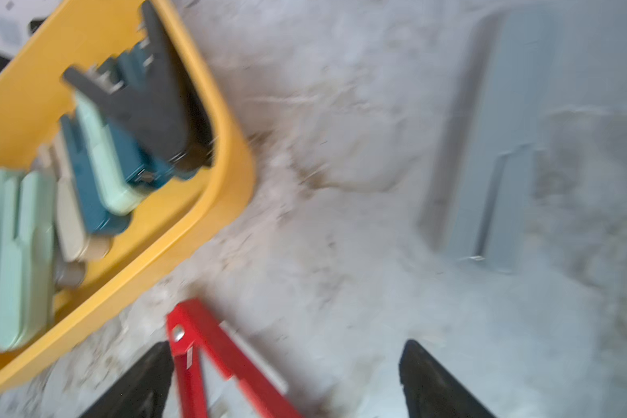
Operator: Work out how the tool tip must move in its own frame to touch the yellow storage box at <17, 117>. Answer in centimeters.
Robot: left 29.2 centimeters, then up 3.5 centimeters, then forward 23.2 centimeters
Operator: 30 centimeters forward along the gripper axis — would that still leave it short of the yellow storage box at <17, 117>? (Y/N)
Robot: N
